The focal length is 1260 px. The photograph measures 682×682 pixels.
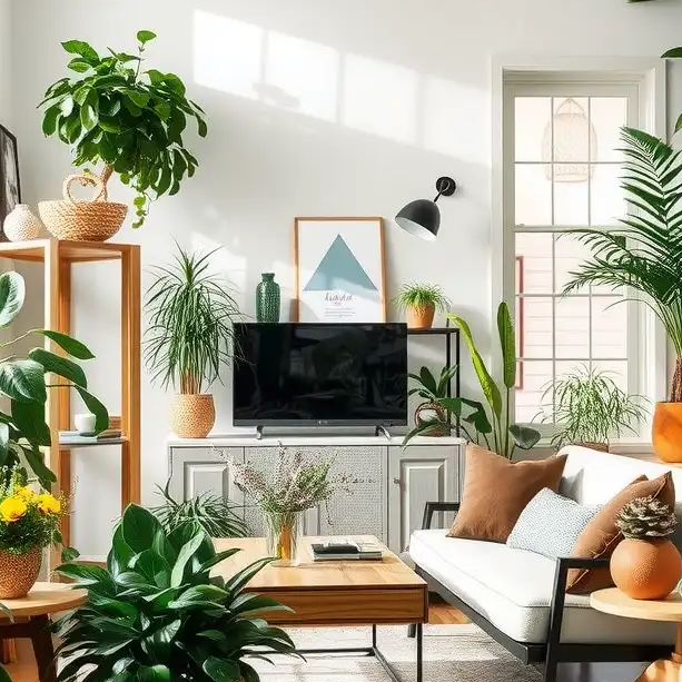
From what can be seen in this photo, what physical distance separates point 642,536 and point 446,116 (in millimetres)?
3069

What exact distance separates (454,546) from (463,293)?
1.75 meters

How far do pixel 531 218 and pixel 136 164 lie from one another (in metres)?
1.99

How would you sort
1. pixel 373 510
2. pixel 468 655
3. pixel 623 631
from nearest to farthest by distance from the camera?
pixel 623 631 → pixel 468 655 → pixel 373 510

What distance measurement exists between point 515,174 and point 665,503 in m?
2.80

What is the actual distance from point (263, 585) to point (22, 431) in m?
0.84

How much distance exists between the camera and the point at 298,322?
238 inches

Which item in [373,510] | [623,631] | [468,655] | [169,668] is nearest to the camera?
[169,668]

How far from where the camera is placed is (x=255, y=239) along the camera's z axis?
606 cm

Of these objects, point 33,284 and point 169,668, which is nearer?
point 169,668

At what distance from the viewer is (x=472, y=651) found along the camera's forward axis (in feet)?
15.9

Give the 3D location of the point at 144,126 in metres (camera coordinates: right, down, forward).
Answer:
(-0.85, -0.92, 5.47)

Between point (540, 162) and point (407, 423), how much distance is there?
1.46 m

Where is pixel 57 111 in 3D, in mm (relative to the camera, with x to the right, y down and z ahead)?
(-1219, -986, 5482)

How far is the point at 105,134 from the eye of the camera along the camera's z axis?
5.40m

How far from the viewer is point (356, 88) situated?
20.0 feet

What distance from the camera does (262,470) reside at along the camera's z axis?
18.4 feet

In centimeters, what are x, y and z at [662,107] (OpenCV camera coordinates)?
(156, -113, 607)

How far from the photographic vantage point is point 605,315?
6268mm

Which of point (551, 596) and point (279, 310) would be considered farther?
point (279, 310)

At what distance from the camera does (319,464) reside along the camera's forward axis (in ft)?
17.9

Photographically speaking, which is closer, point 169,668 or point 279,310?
point 169,668

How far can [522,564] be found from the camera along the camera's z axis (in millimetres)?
4280
